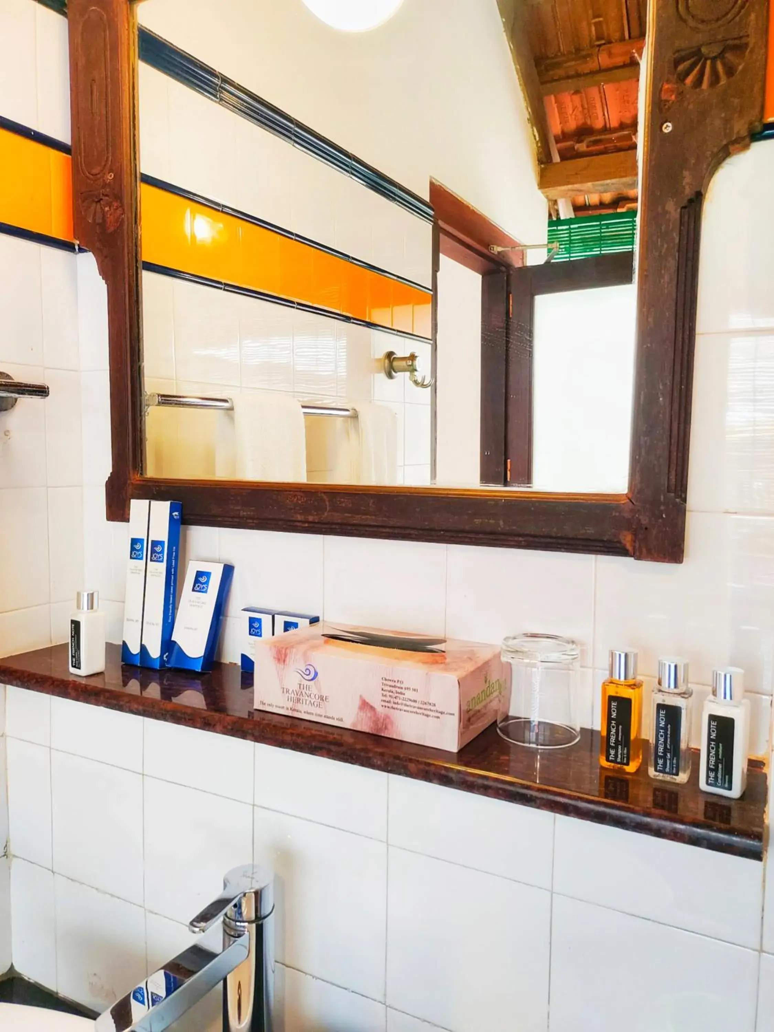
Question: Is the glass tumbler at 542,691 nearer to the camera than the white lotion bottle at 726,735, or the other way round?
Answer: the white lotion bottle

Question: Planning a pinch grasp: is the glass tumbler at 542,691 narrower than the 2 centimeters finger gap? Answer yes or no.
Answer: no

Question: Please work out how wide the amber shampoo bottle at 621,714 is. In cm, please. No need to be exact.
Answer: 3 centimeters

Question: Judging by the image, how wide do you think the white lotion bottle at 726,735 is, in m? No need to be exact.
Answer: 0.03 meters

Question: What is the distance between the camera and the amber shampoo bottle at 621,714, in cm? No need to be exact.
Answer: 76 centimeters

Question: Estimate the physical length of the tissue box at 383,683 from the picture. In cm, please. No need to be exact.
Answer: 21 centimeters

